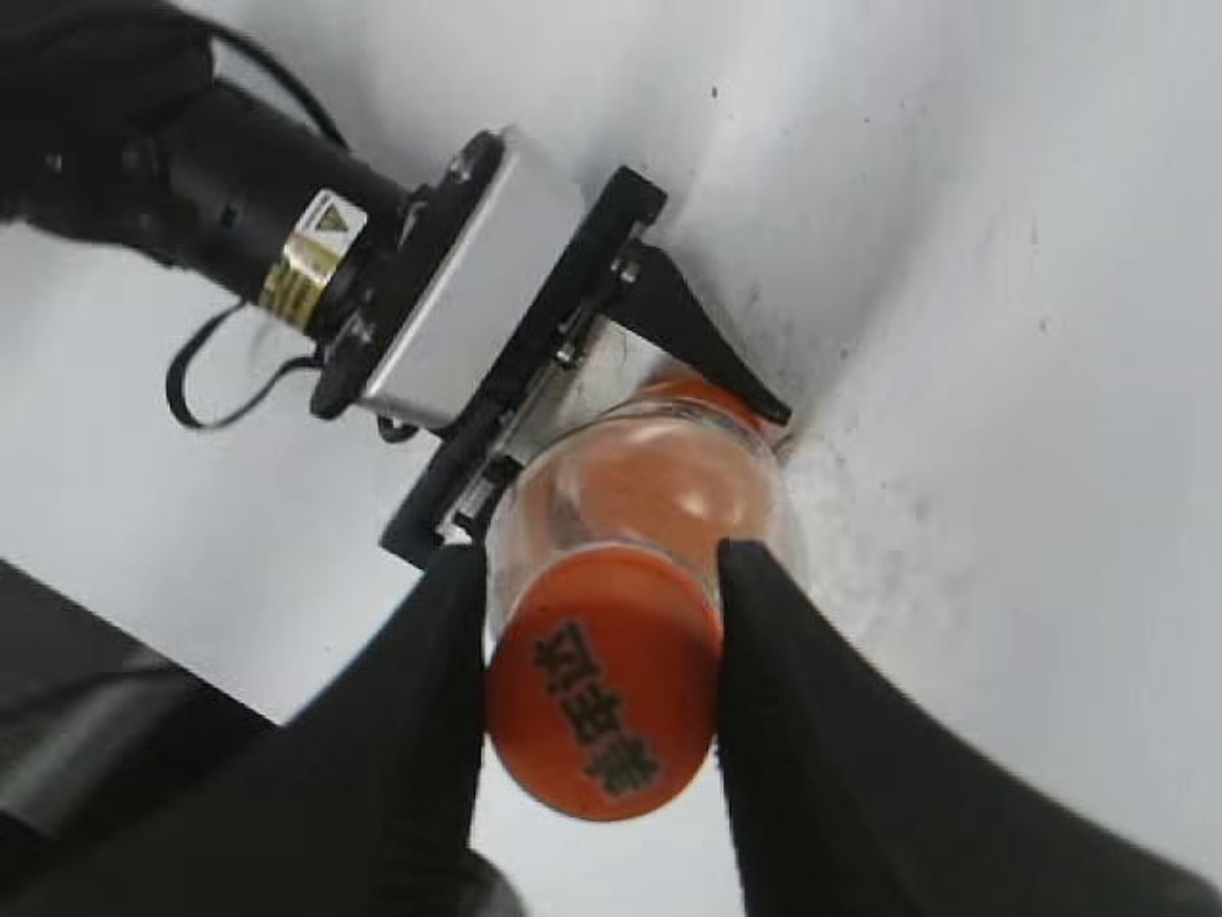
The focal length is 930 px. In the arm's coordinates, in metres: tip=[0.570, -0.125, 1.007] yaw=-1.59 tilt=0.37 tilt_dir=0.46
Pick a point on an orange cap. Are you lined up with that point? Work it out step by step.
Orange cap: pixel (610, 703)
Where the gripper would land: (606, 620)
Offset right in the picture: about 0.004 m
Offset up in the picture: about -0.003 m
Picture right, in the arm's axes = (cos(yaw), sin(yaw)) = (cos(-1.59), sin(-1.59)) = (-0.019, -1.000)
Picture up, in the arm's axes = (-sin(yaw), cos(yaw)) = (1.000, -0.019)
Move = offset right * picture right + offset up * picture up = 0.004 * (-0.019, -1.000) + (-0.003) * (1.000, -0.019) = (-0.003, -0.004) m
Target = tip + move = (0.570, -0.125) + (-0.003, -0.004) = (0.567, -0.129) m
Distance to move = sqrt((-0.003)^2 + (-0.004)^2) = 0.005 m
Lined up (within 0.02 m)? 0.005 < 0.02, so yes
